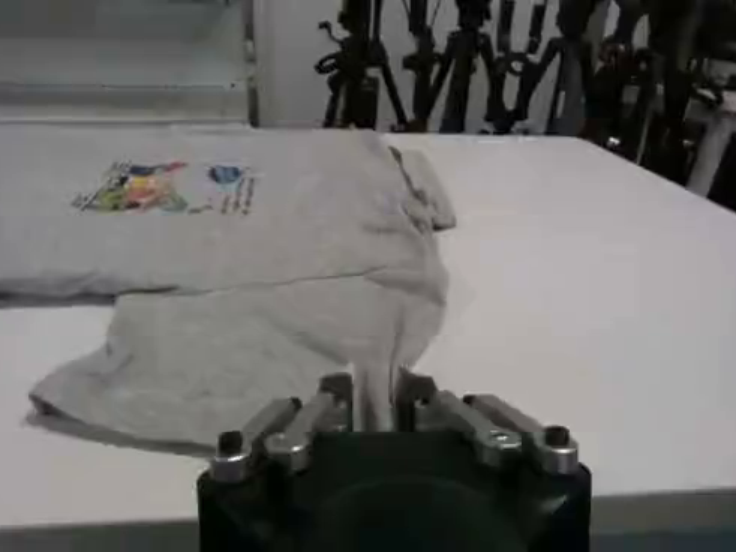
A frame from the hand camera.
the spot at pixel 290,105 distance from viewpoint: 1510mm
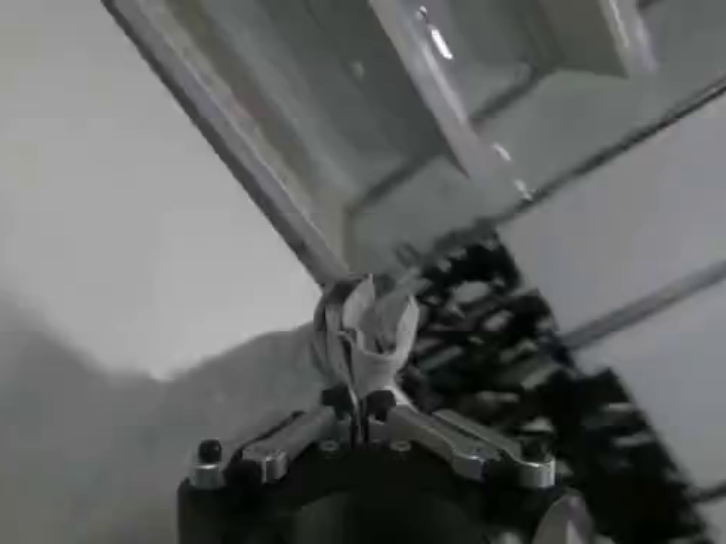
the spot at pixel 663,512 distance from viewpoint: 1821mm
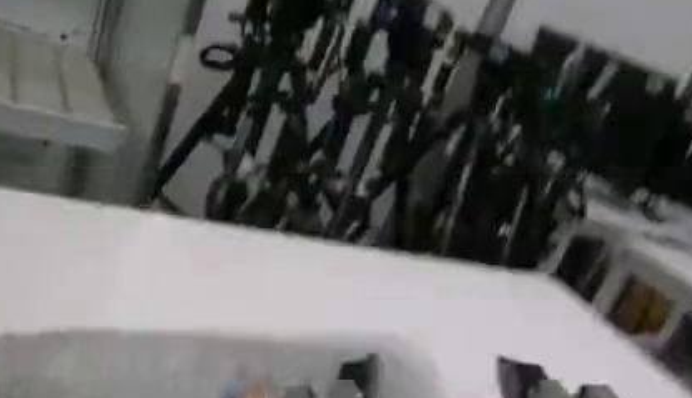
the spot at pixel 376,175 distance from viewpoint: 1339mm
